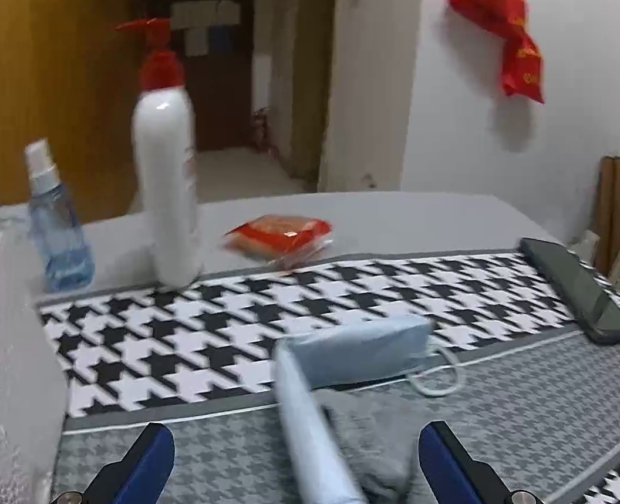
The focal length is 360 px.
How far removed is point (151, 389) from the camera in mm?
180

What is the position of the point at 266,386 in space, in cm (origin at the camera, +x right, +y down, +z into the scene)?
(-2.4, 7.4, 19.0)

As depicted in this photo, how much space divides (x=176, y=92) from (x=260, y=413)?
8.25 inches

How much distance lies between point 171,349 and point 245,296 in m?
0.071

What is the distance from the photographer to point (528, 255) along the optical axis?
1.145 ft

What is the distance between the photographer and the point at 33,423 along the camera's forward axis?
0.388 feet

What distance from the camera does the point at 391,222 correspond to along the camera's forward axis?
38.8cm

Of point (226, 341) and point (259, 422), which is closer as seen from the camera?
point (259, 422)

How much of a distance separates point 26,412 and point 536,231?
557 millimetres

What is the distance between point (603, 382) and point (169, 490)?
303 millimetres

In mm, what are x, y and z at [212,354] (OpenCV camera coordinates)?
(-59, 61, 208)

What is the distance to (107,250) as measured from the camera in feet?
1.033

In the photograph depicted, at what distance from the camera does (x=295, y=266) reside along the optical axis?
0.298 metres

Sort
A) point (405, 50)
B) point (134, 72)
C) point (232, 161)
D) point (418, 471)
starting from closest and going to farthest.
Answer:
point (418, 471), point (405, 50), point (134, 72), point (232, 161)

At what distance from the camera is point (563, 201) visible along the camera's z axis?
1604 mm

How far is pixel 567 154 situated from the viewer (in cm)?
145.8

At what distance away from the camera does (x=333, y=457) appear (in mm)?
113

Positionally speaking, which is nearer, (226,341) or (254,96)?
(226,341)

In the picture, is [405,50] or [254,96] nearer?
[405,50]

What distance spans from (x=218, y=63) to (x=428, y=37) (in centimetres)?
274.0

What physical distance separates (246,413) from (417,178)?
130.5 centimetres

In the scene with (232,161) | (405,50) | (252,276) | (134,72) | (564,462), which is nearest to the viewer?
(564,462)

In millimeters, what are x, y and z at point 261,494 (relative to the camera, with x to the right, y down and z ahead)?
(-21, 107, 133)
